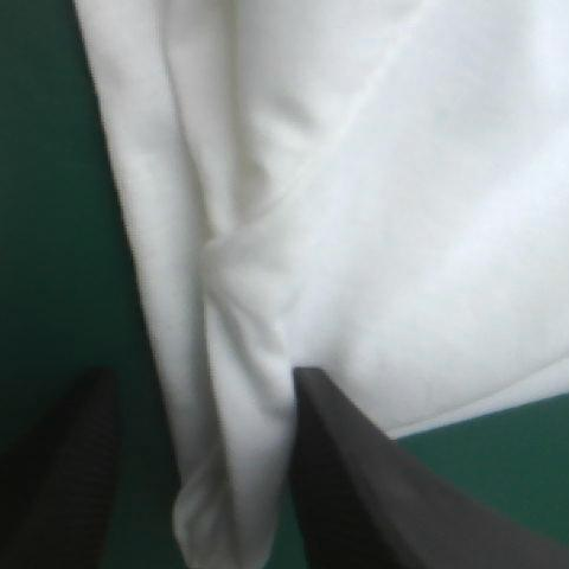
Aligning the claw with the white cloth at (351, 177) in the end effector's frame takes 3 cm to the right and 5 cm up.
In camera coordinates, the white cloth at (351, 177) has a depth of 11 cm.
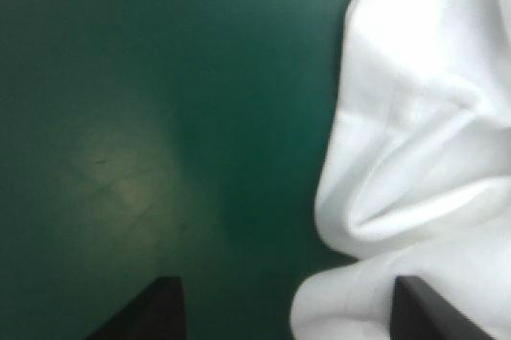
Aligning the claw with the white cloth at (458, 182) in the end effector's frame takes 5 cm to the right and 2 cm up.
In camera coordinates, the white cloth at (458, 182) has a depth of 14 cm.
